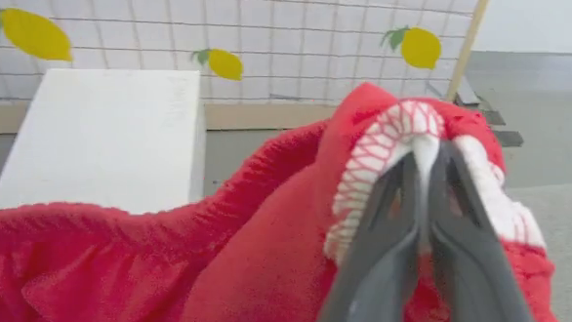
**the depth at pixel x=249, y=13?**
It's 29.6in away.

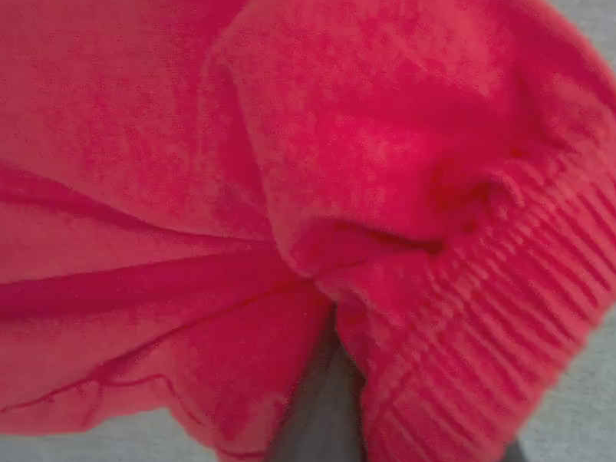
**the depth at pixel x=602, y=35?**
It's 3.5in away.

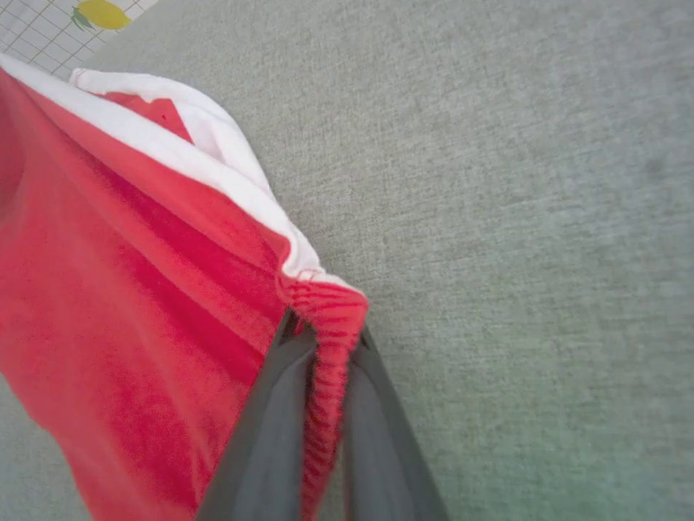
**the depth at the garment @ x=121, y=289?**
It's 5.8in away.

